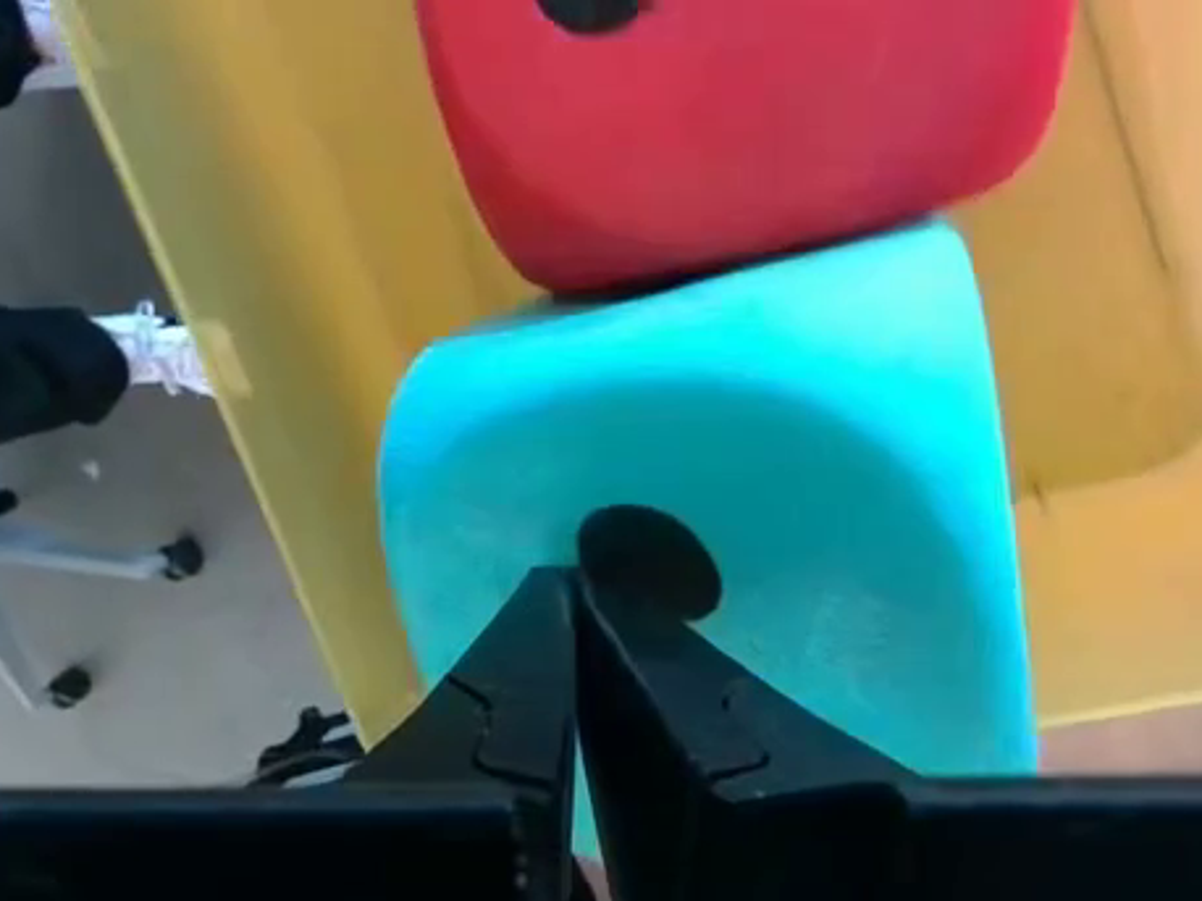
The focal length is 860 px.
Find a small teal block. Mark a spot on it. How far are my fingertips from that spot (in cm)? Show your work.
Where the fingertips would meet: pixel (591, 619), depth ≈ 10.9 cm
Small teal block: pixel (759, 403), depth ≈ 9.5 cm
Forward = object depth - fingertip depth = 9.5 - 10.9 = -1.4 cm
Right of the fingertips ≈ 1.7 cm
Down from the fingertips ≈ -2.6 cm
Straight-line distance = sqrt(forward^2 + right^2 + down^2) = sqrt((-1.4)^2 + 1.7^2 + (-2.6)^2) = 3.4 cm
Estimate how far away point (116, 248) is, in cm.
112.0
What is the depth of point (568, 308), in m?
0.12
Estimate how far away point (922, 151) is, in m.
0.10
